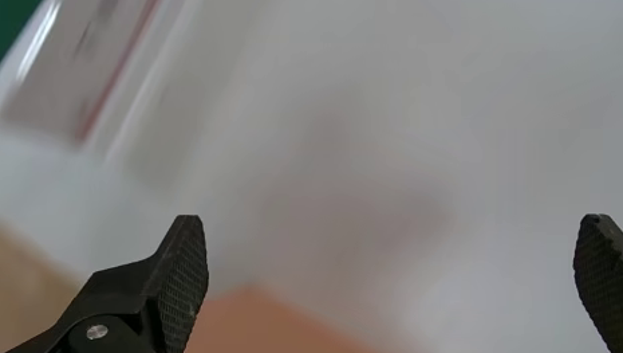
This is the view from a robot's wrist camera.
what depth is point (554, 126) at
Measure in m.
0.397 m

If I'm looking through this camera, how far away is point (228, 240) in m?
0.408 m

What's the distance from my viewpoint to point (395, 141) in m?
0.403 m

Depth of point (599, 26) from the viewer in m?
0.399 m

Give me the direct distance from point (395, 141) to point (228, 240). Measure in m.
0.135 m

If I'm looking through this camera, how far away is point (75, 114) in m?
0.402 m

